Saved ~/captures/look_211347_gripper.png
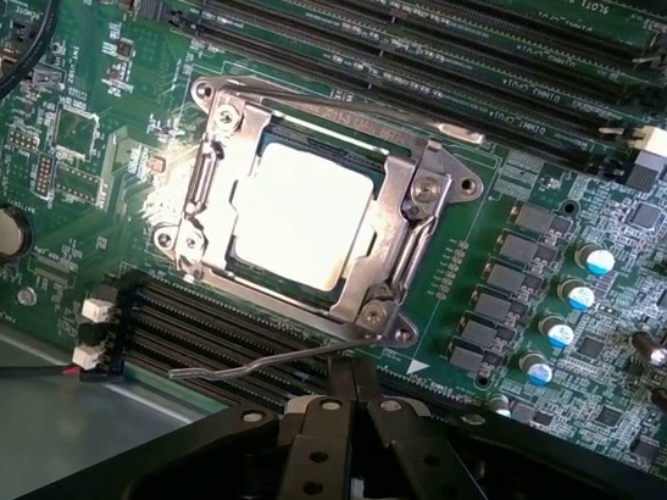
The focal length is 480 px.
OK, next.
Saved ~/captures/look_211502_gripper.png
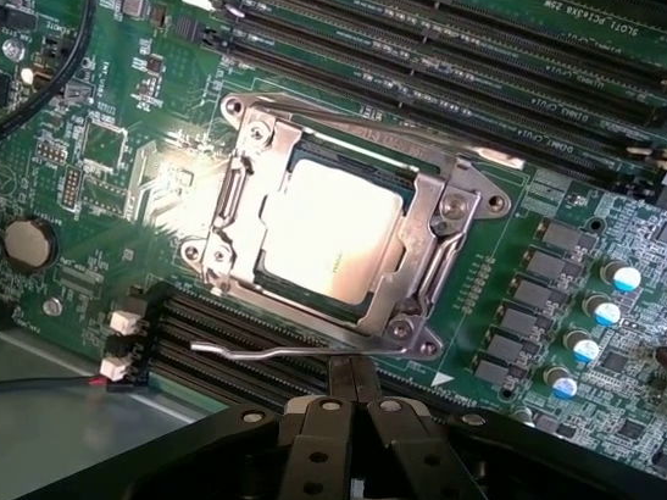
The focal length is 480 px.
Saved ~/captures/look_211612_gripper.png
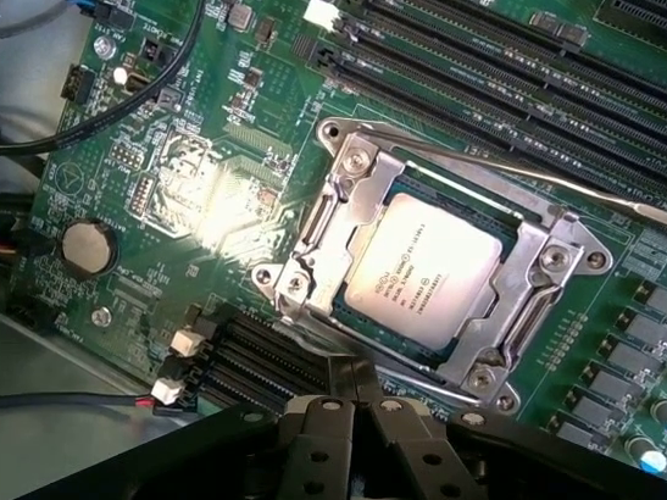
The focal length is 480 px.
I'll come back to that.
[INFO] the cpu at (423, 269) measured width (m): 0.038
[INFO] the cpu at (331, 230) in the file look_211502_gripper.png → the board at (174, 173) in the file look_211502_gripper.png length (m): 0.062
